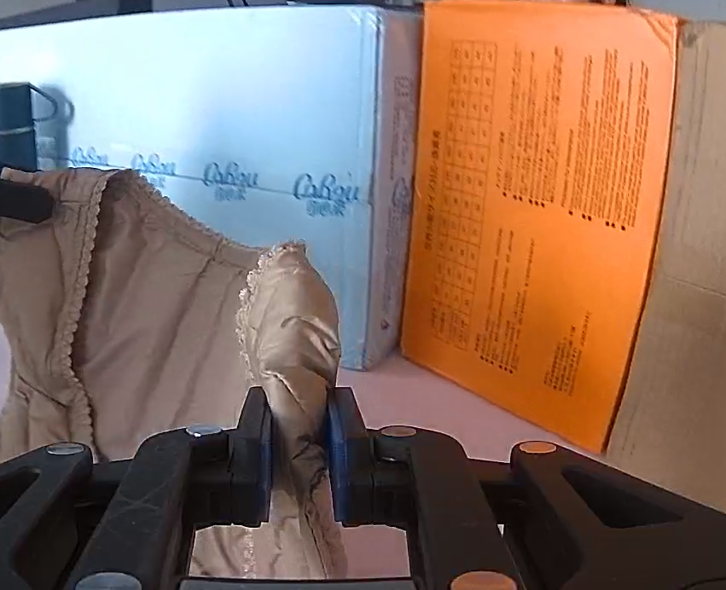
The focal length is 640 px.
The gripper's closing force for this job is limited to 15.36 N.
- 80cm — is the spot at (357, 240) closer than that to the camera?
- Yes.
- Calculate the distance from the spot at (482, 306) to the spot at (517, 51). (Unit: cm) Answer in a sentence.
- The real-world distance between the spot at (482, 306) and the spot at (517, 51) is approximately 18.1cm.
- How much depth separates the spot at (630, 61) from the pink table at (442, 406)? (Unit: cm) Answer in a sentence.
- The range offset of the pink table at (442, 406) beyond the spot at (630, 61) is 13.9cm.
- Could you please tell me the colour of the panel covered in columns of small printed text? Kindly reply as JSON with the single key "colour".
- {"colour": "orange"}
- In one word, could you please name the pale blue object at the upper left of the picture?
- Box
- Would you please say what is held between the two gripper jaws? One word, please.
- Garment
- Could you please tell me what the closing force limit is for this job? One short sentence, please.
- The closing force limit is 15.36 N.
